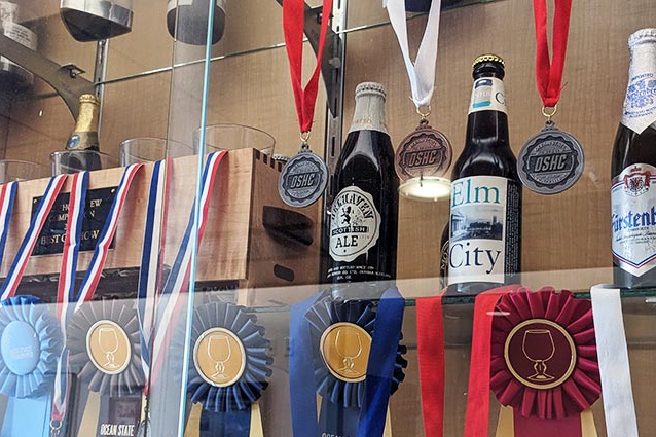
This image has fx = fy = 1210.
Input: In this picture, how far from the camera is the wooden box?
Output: 113.7 centimeters
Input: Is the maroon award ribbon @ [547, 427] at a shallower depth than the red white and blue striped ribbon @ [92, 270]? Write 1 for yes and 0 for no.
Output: 1
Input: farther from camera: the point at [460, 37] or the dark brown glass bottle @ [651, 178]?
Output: The point at [460, 37]
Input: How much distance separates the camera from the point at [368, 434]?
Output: 107.3 centimeters
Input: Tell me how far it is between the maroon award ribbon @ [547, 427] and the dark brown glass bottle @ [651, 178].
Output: 23.5 centimeters
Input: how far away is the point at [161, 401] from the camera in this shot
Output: 103.4 centimeters
